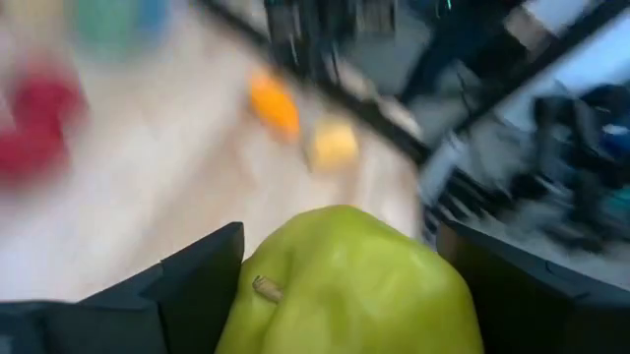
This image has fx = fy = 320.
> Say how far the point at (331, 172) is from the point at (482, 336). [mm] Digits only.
498
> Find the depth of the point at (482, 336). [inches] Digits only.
3.2
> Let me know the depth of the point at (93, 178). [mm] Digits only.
353
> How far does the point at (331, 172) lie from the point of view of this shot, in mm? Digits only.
577
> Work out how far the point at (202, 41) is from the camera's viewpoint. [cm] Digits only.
59.0
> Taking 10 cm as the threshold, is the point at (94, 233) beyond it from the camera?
yes
